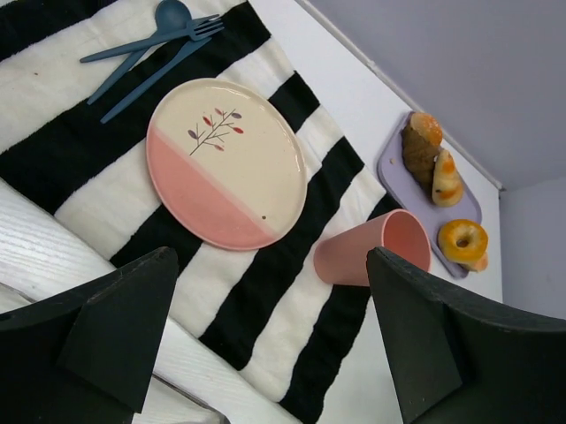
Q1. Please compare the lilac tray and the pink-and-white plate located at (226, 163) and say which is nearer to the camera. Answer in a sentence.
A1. Depth-wise, of the lilac tray and the pink-and-white plate located at (226, 163), the nearer is the pink-and-white plate.

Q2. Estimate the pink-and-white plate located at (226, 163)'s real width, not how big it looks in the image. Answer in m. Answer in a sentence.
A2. The true width of the pink-and-white plate located at (226, 163) is 0.206 meters.

